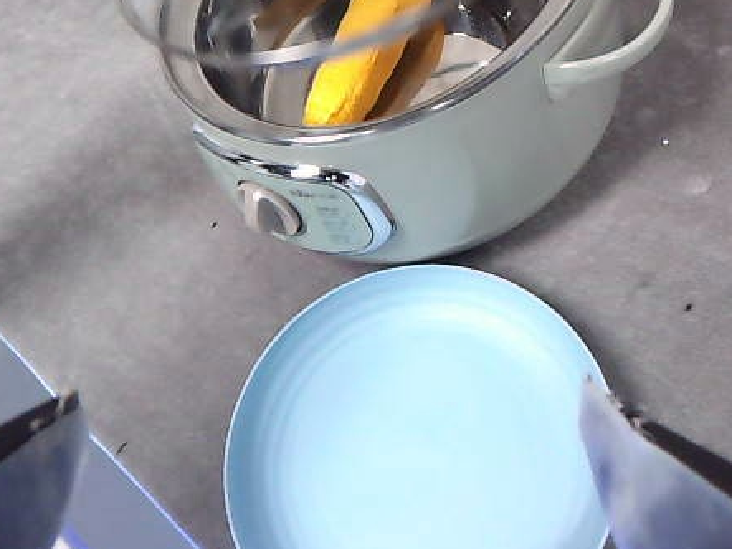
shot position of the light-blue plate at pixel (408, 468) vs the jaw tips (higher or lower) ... lower
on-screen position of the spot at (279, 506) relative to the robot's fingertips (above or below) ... below
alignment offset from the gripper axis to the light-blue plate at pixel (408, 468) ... right: 3.7 centimeters and down: 16.4 centimeters
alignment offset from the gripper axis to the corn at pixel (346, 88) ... right: 0.5 centimeters and up: 1.6 centimeters
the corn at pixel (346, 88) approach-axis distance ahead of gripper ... 30.5 centimeters
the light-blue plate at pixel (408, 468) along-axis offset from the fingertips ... 20.6 centimeters
